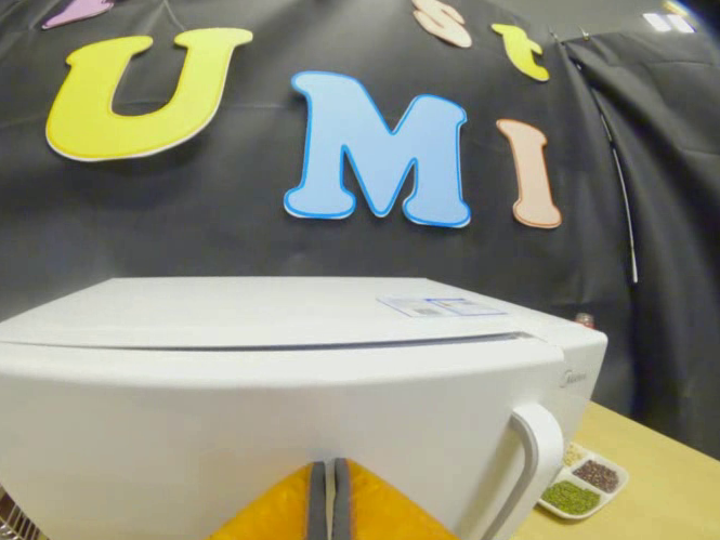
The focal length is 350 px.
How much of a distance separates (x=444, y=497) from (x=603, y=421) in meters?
0.556

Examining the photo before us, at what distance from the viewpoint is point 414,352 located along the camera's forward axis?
0.155 metres

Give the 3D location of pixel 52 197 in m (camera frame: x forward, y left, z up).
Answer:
(0.356, 0.452, 0.145)

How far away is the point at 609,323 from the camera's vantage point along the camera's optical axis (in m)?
0.841

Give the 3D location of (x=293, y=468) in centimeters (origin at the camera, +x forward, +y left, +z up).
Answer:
(12.6, 2.7, -9.8)

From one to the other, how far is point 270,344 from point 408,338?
0.071 m

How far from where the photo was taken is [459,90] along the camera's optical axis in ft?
2.207

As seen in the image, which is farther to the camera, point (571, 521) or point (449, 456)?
point (571, 521)

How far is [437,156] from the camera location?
63.9 cm

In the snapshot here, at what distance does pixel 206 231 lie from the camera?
0.476 metres

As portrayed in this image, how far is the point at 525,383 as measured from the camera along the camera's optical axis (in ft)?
0.530

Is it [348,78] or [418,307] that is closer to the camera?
[418,307]

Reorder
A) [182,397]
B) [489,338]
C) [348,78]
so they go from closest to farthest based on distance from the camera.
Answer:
[182,397], [489,338], [348,78]

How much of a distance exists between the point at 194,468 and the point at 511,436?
0.555ft

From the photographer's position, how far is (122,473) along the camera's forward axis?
10.3cm

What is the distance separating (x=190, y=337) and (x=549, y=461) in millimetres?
198

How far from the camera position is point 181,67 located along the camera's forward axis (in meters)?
0.441

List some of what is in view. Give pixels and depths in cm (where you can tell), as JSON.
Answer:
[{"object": "table", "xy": [659, 539]}, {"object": "microwave", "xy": [279, 397], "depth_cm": 12.2}, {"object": "door handle", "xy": [535, 463], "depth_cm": 13.2}]
